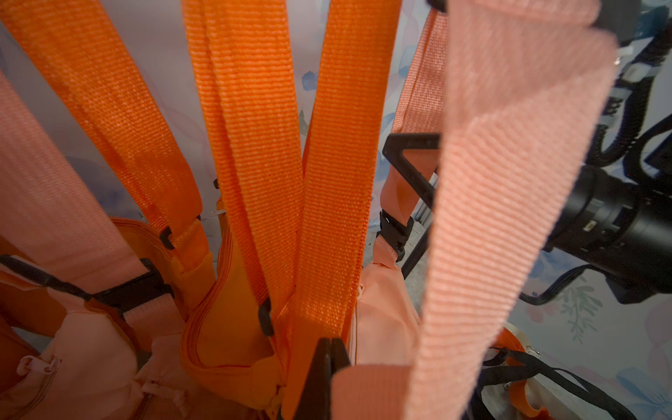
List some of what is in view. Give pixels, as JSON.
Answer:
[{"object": "strap", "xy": [508, 182]}]

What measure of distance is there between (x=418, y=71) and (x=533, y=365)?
498mm

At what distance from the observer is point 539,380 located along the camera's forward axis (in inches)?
16.61

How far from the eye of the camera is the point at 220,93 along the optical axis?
8.4 cm

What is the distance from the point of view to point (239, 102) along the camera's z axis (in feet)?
0.284

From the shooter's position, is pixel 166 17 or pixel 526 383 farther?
pixel 526 383

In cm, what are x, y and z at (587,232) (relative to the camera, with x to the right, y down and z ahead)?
(16.6, 1.1, 15.2)

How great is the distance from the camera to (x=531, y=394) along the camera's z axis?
406 mm

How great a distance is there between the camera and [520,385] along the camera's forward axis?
0.404 meters

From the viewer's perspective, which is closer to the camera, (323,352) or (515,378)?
(323,352)

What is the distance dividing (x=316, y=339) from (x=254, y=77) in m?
0.110

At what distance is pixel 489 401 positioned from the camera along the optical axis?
16.37 inches

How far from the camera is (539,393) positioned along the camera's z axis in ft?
1.329

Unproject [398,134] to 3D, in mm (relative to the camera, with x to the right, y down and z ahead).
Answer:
(51, -56, 177)

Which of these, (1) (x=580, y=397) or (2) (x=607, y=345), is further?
(2) (x=607, y=345)

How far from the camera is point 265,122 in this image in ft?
0.301

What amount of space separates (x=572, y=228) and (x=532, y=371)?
390mm

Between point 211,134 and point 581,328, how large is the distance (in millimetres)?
768
